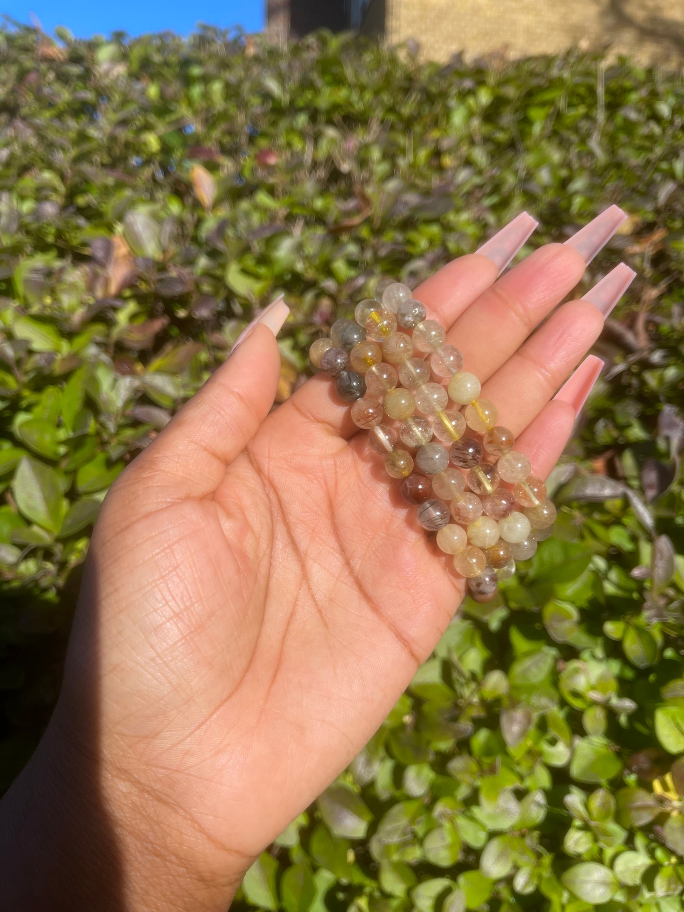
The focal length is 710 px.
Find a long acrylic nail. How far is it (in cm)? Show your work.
Position in the image: (597, 233)
Edge pixels: (577, 251), (621, 210)
Size in the image = √((621 − 577)² + (251 − 210)²) = 60 px
Real size ≈ 1.6 cm
Distance from the camera = focal length × real size / size in the image = 710 × 1.6 / 60 = 18.9 cm
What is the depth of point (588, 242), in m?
0.189
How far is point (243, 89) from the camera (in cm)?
26.4
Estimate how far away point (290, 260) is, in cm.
19.4
